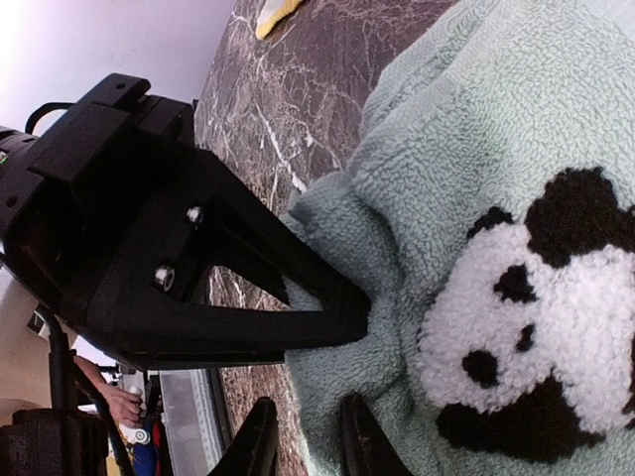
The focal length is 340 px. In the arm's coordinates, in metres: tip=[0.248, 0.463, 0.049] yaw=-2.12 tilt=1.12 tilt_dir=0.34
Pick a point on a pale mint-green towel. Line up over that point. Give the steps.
Pale mint-green towel: pixel (477, 213)
Going straight down, the gripper lands at: (309, 411)
Error right in the image ~ 0.040 m
Error up in the image ~ 0.056 m
Image right, in the arm's axes = (cos(yaw), sin(yaw)) = (cos(-2.12), sin(-2.12)) = (-0.522, -0.853)
Image up, in the arm's axes = (-sin(yaw), cos(yaw)) = (0.853, -0.522)
Move = error right * image right + error up * image up = 0.040 * (-0.522, -0.853) + 0.056 * (0.853, -0.522) = (0.027, -0.063) m
New position = tip + move = (0.248, 0.463) + (0.027, -0.063) = (0.275, 0.400) m
Distance to move = sqrt(0.027**2 + (-0.063)**2) = 0.069 m
Lined up before moving (within 0.02 m)? 0.069 >= 0.02, so no
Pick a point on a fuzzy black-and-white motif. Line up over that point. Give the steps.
Fuzzy black-and-white motif: pixel (526, 356)
Going straight down, the gripper lands at: (309, 411)
Error right in the image ~ 0.054 m
Error up in the image ~ 0.019 m
Image right, in the arm's axes = (cos(yaw), sin(yaw)) = (cos(-2.12), sin(-2.12)) = (-0.522, -0.853)
Image up, in the arm's axes = (-sin(yaw), cos(yaw)) = (0.853, -0.522)
Move = error right * image right + error up * image up = 0.054 * (-0.522, -0.853) + 0.019 * (0.853, -0.522) = (-0.012, -0.056) m
New position = tip + move = (0.248, 0.463) + (-0.012, -0.056) = (0.236, 0.407) m
Distance to move = sqrt((-0.012)**2 + (-0.056)**2) = 0.057 m
Lined up before moving (within 0.02 m)? 0.057 >= 0.02, so no
